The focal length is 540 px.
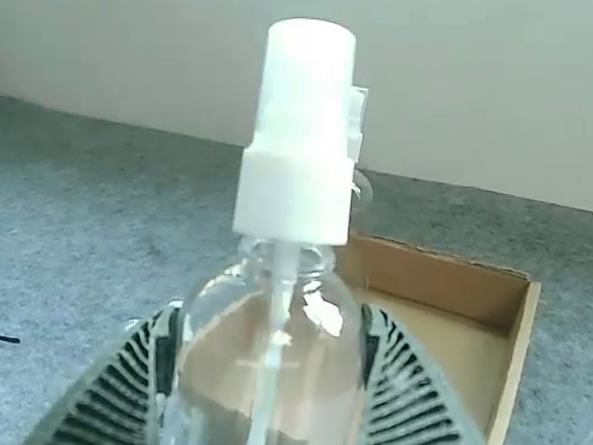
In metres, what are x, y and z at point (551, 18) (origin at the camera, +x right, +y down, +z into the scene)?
(0.181, -0.145, 0.389)

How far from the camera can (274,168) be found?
0.11 meters

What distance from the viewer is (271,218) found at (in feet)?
0.36

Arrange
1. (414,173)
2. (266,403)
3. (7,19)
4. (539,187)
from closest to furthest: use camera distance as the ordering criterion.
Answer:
(266,403), (539,187), (414,173), (7,19)

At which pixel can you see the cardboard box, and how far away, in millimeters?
(454, 329), 335 millimeters

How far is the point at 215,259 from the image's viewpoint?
0.40 metres

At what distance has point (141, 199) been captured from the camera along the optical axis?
480 millimetres

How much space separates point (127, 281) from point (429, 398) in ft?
1.06

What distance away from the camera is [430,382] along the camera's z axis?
0.10 meters

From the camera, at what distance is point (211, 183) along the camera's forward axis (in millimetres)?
502

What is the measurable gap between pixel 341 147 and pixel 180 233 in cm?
34.0

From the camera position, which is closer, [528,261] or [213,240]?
[528,261]

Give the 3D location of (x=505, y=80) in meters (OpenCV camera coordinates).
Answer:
(0.162, -0.110, 0.424)

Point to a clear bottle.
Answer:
(263,386)

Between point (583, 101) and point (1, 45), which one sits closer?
point (583, 101)

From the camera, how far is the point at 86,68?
614 mm

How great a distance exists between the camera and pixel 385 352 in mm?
111

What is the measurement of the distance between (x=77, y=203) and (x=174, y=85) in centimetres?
17.1

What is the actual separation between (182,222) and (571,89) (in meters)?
0.32
